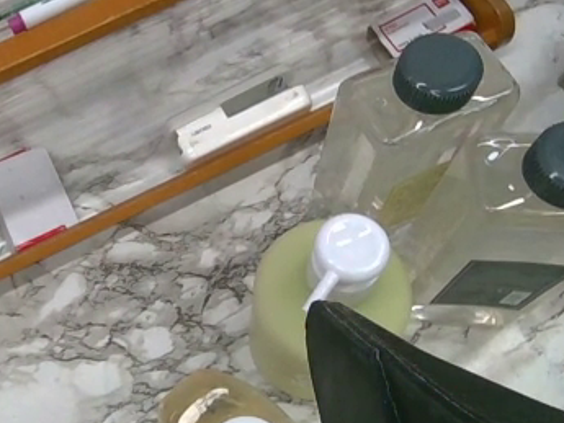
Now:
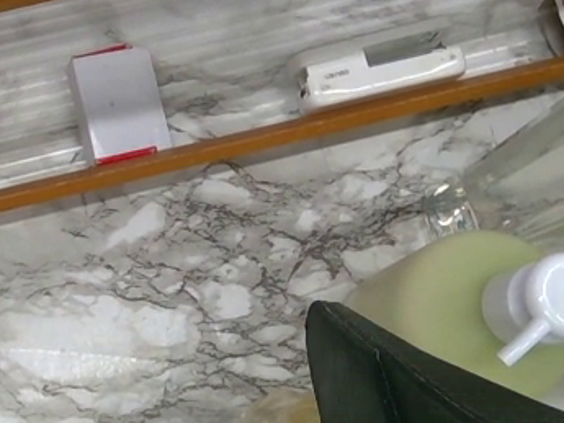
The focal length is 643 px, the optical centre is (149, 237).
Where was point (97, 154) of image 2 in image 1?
[15, 242]
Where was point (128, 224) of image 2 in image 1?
[55, 296]
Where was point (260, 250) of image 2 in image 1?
[172, 293]
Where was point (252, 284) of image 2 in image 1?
[171, 324]
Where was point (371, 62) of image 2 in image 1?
[229, 114]
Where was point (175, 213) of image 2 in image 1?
[93, 277]
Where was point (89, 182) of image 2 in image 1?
[10, 265]
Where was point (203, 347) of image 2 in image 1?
[137, 387]
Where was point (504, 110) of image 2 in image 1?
hidden
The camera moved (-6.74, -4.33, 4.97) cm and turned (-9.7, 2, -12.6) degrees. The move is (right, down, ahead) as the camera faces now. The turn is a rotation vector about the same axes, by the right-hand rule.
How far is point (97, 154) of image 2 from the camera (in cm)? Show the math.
Same point in image 1: (15, 242)
Lens distortion: small
With the camera's turn undone = (15, 242) rotated by (9.7, -2, 12.6) degrees = (3, 100)
Parallax in x = 3 − 97 = -94 px
Pixels from centre = 3 − 149 = -146 px
Depth = (focal length × move right − pixels from centre × move ahead) ÷ parallax = (643 × (-6.74) − (-146) × 4.97) ÷ (-94) = (-4333.82 − (-725.62)) ÷ (-94) = -3608.2 ÷ (-94) = 38.4 cm
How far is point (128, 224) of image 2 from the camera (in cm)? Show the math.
Same point in image 1: (55, 296)
Lens distortion: small
With the camera's turn undone = (55, 296) rotated by (9.7, -2, 12.6) degrees = (33, 163)
Parallax in x = 33 − 128 = -95 px
Pixels from centre = 33 − 149 = -116 px
Depth = (focal length × move right − pixels from centre × move ahead) ÷ parallax = (643 × (-6.74) − (-116) × 4.97) ÷ (-95) = (-4333.82 − (-576.52)) ÷ (-95) = -3757.3 ÷ (-95) = 39.6 cm
